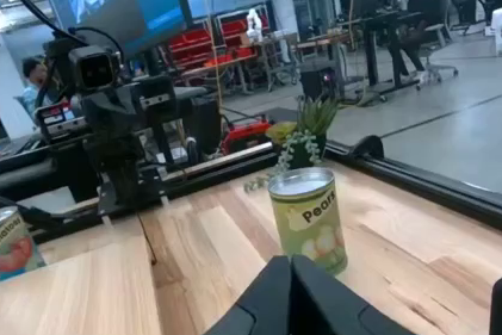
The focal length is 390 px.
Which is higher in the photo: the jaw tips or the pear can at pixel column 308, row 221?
the pear can at pixel column 308, row 221

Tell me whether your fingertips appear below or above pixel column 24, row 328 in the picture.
above

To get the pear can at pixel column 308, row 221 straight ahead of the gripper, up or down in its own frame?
down

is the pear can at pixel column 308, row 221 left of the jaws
no

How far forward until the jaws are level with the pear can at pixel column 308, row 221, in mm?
252mm

